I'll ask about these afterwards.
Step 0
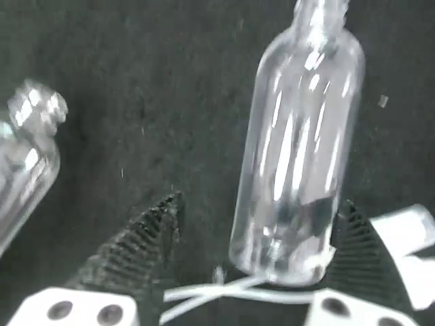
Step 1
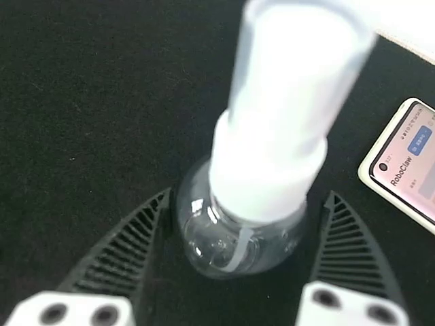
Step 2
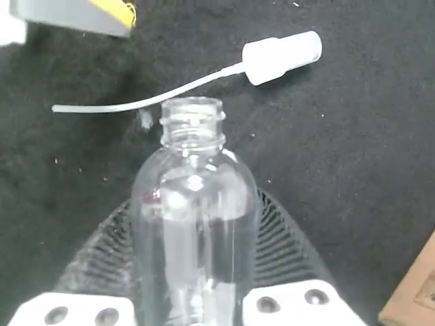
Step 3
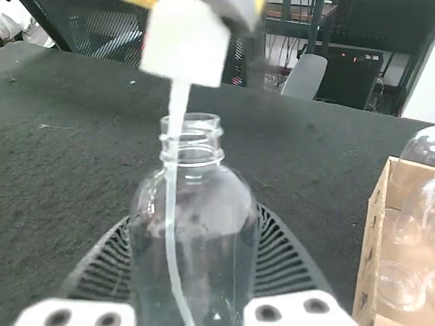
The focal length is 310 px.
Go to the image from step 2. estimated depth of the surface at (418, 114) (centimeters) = 18.9
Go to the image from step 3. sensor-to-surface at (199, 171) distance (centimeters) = 12.4
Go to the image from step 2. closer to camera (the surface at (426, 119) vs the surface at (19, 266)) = surface at (19, 266)
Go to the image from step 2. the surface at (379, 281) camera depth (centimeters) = 16.7
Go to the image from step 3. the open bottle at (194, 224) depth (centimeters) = 11.9
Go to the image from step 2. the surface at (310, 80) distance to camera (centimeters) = 18.5
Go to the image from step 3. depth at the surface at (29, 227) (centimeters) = 29.3
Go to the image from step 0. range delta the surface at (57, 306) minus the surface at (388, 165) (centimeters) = -7.2
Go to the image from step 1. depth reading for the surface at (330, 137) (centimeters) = 20.9
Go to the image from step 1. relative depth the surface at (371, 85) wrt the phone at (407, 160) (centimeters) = 3.3
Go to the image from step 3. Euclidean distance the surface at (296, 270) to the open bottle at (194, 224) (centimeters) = 4.1
